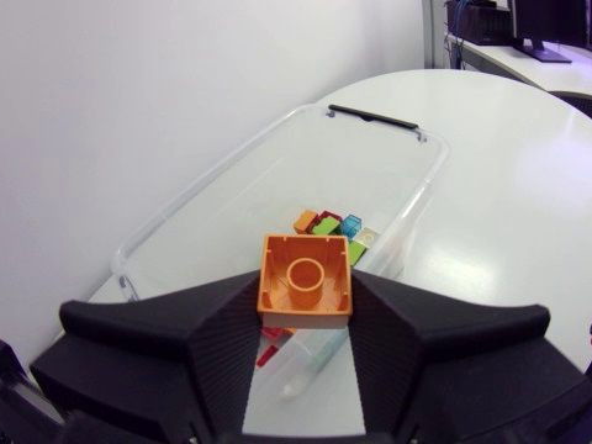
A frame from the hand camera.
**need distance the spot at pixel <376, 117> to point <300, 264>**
About 8 inches

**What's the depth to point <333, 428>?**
About 9 inches

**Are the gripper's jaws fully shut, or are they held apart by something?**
Partly open, gripping a brick

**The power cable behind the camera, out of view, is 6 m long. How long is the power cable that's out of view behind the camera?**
6 m

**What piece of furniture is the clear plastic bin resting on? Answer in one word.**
Table

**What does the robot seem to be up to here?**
It seems to be picking toy bricks out of a clear bin or putting them into it.

